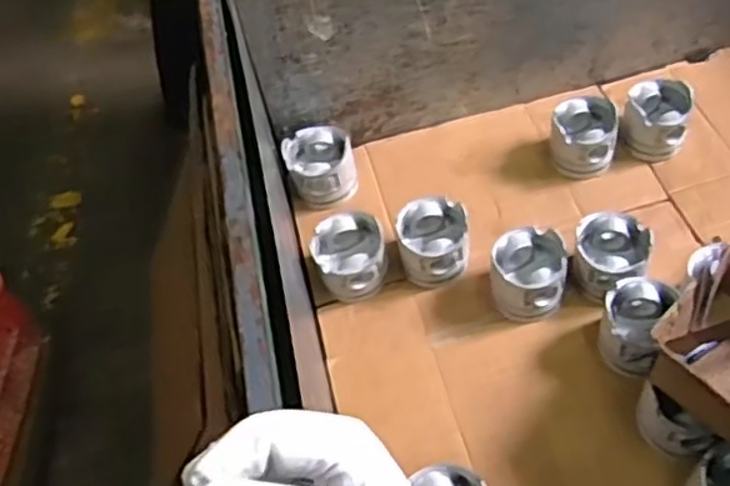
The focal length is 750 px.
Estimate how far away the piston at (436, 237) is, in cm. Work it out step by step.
Edges: (431, 196), (431, 287)
Physical size ≈ 11.9 cm
Apparent size = 287 − 196 = 91 px
Depth = focal length × physical size / apparent size = 750 × 11.9 / 91 = 98.1 cm
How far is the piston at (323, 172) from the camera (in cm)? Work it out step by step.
Edges: (318, 125), (318, 209)
Physical size ≈ 12.0 cm
Apparent size = 209 − 125 = 84 px
Depth = focal length × physical size / apparent size = 750 × 12.0 / 84 = 107.1 cm
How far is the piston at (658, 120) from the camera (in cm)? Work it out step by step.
Edges: (658, 77), (658, 162)
Physical size ≈ 12.5 cm
Apparent size = 162 − 77 = 85 px
Depth = focal length × physical size / apparent size = 750 × 12.5 / 85 = 110.3 cm
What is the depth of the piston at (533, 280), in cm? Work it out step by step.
Edges: (529, 227), (529, 321)
Physical size ≈ 11.9 cm
Apparent size = 321 − 227 = 94 px
Depth = focal length × physical size / apparent size = 750 × 11.9 / 94 = 94.9 cm
